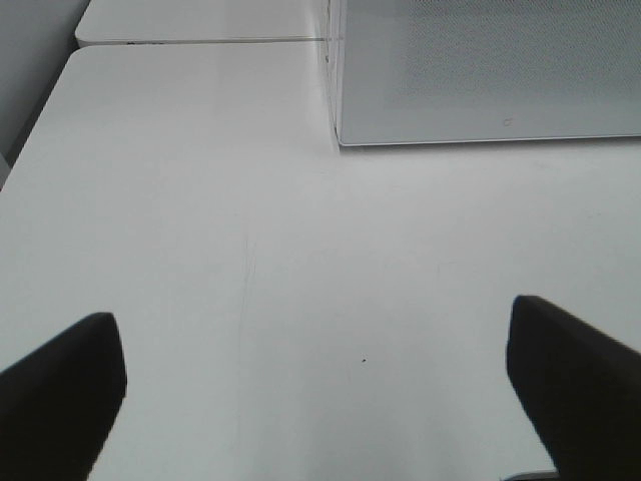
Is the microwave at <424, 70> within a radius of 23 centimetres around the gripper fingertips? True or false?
false
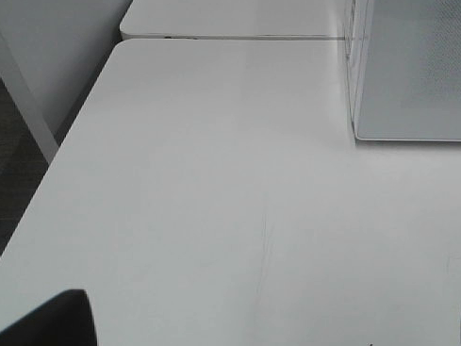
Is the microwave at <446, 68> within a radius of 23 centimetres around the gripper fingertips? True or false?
false
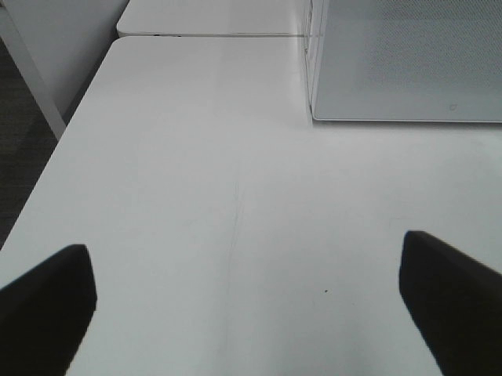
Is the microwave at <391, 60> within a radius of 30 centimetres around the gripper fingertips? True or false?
false
